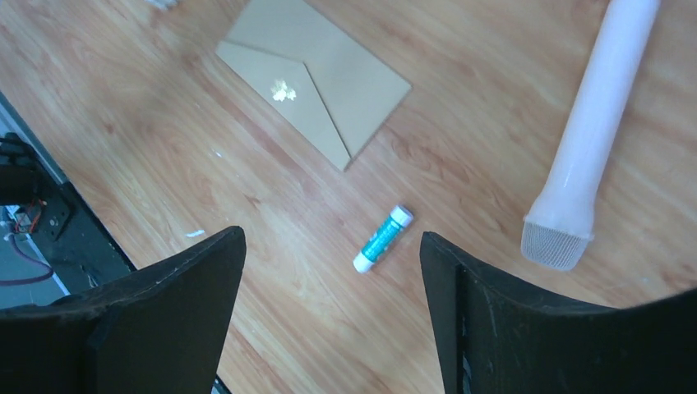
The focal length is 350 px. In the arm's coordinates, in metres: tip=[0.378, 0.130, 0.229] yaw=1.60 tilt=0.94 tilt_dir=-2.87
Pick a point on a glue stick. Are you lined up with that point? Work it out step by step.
Glue stick: pixel (400, 217)
Going straight down, the gripper lands at: (405, 217)
Gap right in the picture: about -0.005 m
Gap up in the picture: about 0.000 m
Picture right, in the arm's axes = (cos(yaw), sin(yaw)) = (cos(1.60), sin(1.60)) = (-0.029, 1.000)
Picture up, in the arm's axes = (-sin(yaw), cos(yaw)) = (-1.000, -0.029)
Move = gap right * picture right + gap up * picture up = -0.005 * (-0.029, 1.000) + 0.000 * (-1.000, -0.029) = (0.000, -0.005) m
Goal = tip + move = (0.378, 0.130) + (0.000, -0.005) = (0.378, 0.125) m
Distance to move = sqrt(0.000^2 + (-0.005)^2) = 0.005 m
Lined up (within 0.02 m)? 0.005 < 0.02, so yes
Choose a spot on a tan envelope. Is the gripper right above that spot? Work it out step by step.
Tan envelope: pixel (327, 85)
Going straight down, the gripper lands at: (405, 217)
Gap right in the picture: about -0.082 m
Gap up in the picture: about 0.138 m
Picture right, in the arm's axes = (cos(yaw), sin(yaw)) = (cos(1.60), sin(1.60)) = (-0.029, 1.000)
Picture up, in the arm's axes = (-sin(yaw), cos(yaw)) = (-1.000, -0.029)
Move = gap right * picture right + gap up * picture up = -0.082 * (-0.029, 1.000) + 0.138 * (-1.000, -0.029) = (-0.136, -0.086) m
Goal = tip + move = (0.378, 0.130) + (-0.136, -0.086) = (0.242, 0.044) m
Distance to move = sqrt((-0.136)^2 + (-0.086)^2) = 0.161 m
Lined up (within 0.02 m)? 0.161 >= 0.02, so no
